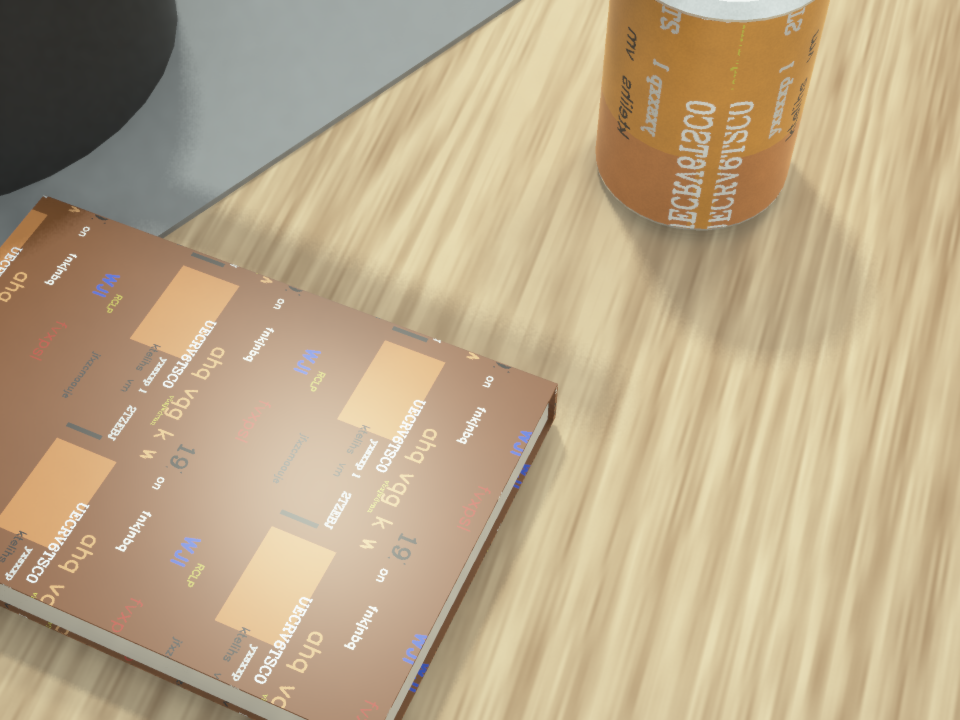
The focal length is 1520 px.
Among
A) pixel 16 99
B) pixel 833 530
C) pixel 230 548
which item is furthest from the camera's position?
pixel 16 99

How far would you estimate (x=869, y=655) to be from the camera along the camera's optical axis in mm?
468

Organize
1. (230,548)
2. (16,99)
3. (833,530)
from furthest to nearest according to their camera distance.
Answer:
(16,99)
(833,530)
(230,548)

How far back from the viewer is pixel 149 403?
0.493 meters

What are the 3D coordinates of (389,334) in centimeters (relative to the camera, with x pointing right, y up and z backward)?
(-3.0, 0.9, -51.0)

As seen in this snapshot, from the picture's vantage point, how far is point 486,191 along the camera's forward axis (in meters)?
0.580

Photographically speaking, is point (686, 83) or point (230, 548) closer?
point (230, 548)

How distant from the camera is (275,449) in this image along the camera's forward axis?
48.3 cm

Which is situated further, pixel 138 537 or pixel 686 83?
pixel 686 83

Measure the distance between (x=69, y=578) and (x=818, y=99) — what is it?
34.7cm

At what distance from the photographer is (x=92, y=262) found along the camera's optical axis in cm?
52.8

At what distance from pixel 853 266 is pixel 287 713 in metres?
0.266

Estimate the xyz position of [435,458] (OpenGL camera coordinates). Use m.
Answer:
(-0.014, -0.031, -0.481)

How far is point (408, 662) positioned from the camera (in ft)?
1.445

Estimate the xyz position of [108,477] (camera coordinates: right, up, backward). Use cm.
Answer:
(-11.7, -3.7, -47.7)

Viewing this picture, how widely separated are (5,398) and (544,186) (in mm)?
215

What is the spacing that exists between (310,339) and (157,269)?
6.3cm

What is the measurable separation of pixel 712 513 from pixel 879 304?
111 millimetres

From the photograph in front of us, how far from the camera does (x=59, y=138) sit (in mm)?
570

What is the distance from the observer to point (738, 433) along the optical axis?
51.6 cm

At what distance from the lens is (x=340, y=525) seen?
0.467 m
